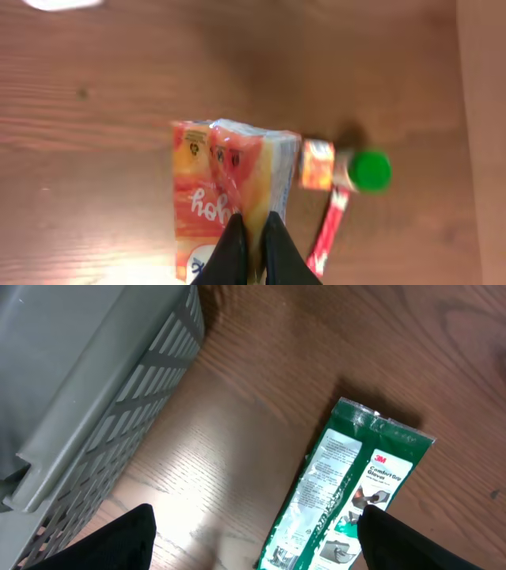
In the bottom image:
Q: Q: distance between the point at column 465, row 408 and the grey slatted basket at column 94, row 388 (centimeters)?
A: Estimated: 46.1 centimeters.
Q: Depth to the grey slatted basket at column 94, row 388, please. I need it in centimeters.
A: That's 13.8 centimeters.
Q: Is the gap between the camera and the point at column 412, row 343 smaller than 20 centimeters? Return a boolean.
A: False
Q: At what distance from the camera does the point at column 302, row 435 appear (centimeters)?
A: Roughly 37.6 centimeters from the viewpoint.
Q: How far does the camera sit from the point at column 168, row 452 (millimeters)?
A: I'd say 377 millimeters.
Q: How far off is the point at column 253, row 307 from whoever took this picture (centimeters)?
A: 35.0 centimeters or so.
